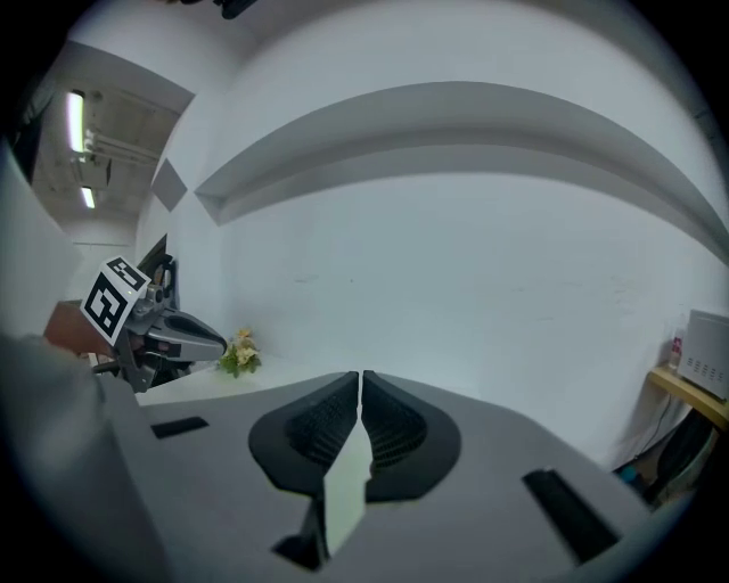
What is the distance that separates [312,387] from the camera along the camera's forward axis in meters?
0.083

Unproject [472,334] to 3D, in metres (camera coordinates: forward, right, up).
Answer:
(0.388, 0.268, -0.113)

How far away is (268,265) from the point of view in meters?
0.587

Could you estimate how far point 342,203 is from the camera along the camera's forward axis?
0.481 m

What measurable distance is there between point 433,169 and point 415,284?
320 mm

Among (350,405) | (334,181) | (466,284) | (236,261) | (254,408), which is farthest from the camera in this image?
(236,261)

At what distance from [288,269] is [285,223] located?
0.164 m

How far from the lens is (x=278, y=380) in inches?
17.46

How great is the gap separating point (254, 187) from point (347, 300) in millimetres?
650

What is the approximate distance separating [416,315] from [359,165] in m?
0.471

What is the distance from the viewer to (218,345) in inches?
6.88

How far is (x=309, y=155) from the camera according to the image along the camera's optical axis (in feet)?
1.645

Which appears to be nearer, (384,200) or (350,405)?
(350,405)

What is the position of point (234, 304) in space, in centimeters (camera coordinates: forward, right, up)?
(67.5, -60.4, -7.0)

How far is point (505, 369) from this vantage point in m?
0.360

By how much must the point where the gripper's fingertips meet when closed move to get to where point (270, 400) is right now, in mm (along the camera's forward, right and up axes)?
(-40, -37, 1)

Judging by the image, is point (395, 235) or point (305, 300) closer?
point (395, 235)

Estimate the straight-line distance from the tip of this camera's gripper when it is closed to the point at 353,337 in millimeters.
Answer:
396

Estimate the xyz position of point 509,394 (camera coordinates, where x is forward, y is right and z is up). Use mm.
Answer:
(354, 402, -295)

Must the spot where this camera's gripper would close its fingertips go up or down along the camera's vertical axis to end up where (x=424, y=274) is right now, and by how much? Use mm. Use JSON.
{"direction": "up", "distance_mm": 89}

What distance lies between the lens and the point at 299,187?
20.83 inches

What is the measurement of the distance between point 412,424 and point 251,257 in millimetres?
763

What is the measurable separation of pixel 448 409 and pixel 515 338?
0.457 meters

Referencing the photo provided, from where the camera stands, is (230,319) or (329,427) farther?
(230,319)

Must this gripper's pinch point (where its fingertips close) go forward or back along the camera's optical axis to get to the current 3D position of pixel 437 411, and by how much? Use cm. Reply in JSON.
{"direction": "back", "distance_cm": 4.5}

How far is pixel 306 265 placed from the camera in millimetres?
530

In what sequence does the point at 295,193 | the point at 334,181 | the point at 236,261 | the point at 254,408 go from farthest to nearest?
the point at 236,261
the point at 295,193
the point at 334,181
the point at 254,408
